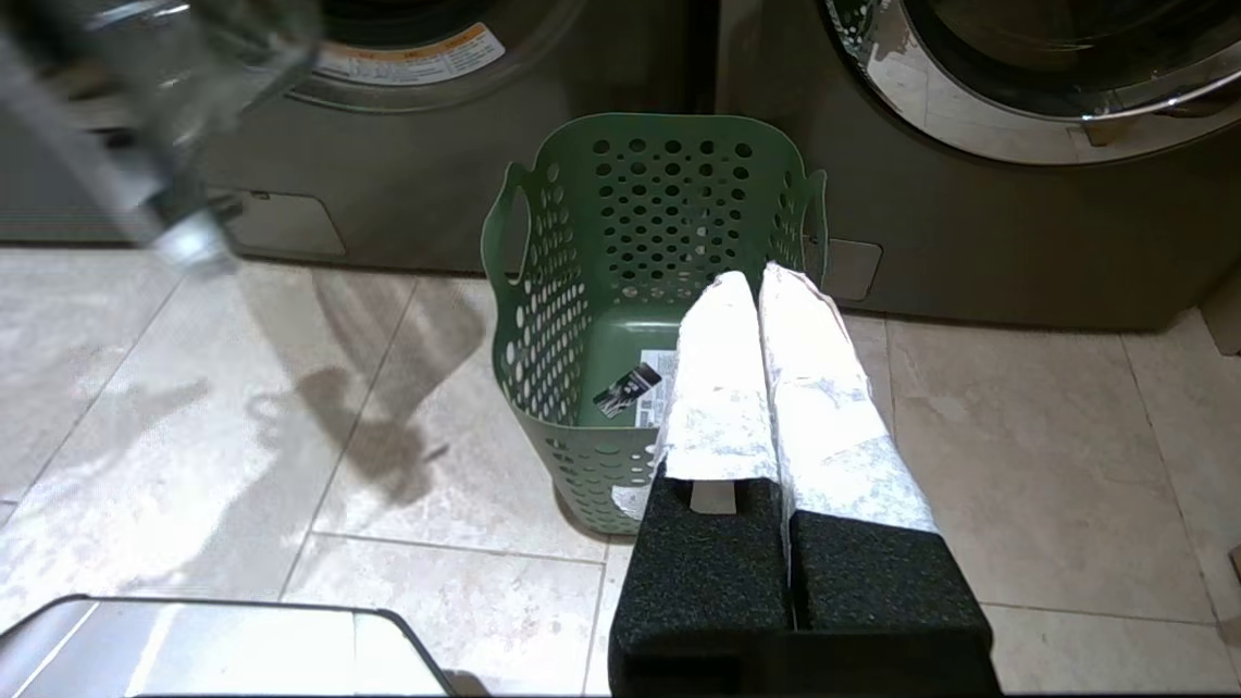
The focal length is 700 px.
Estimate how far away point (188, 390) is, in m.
0.903
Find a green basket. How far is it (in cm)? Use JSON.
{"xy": [673, 197], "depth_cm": 84.5}
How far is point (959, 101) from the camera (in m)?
0.698
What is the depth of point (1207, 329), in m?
1.011
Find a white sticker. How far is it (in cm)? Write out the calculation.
Position in the image: (450, 59)
Edge pixels: (320, 71), (502, 46)
Size in pixels = sqrt((502 - 320)^2 + (71 - 46)^2) = 184 px
Actual size: about 20.2 cm
Distance from the camera = focal length * actual size / size in pixels = 700 * 20.2 / 184 = 76.8 cm
